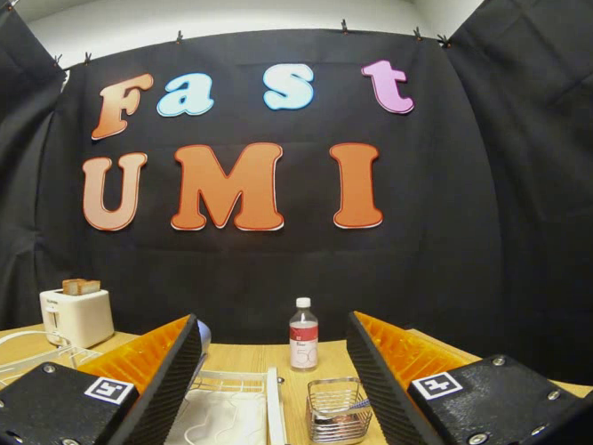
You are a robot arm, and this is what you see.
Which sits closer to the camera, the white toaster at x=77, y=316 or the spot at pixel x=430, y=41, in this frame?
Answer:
white toaster at x=77, y=316
